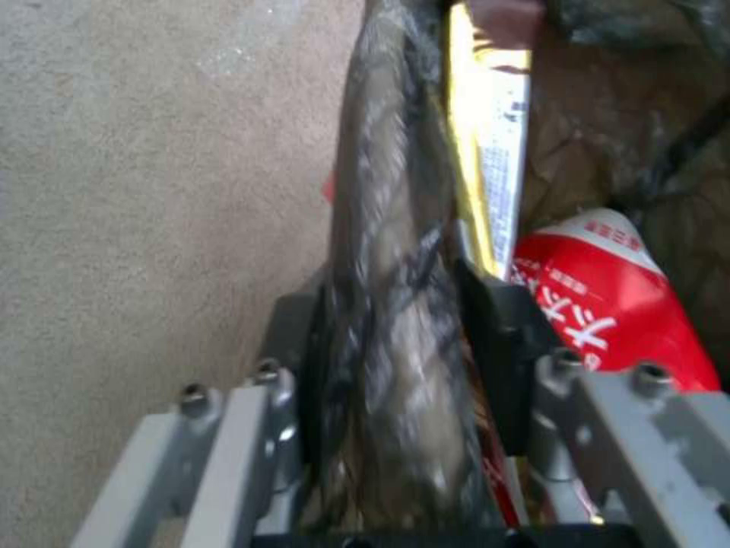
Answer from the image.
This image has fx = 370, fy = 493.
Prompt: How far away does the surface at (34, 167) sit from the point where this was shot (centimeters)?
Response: about 30.1 centimeters

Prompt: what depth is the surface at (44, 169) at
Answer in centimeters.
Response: about 30.3 centimeters

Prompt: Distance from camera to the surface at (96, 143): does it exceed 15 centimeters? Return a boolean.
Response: true

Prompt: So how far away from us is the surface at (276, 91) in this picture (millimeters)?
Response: about 375 millimeters

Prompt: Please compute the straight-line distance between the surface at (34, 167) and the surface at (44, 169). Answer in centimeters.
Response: about 0.7 centimeters

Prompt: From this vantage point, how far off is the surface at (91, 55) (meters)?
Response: about 0.326 meters

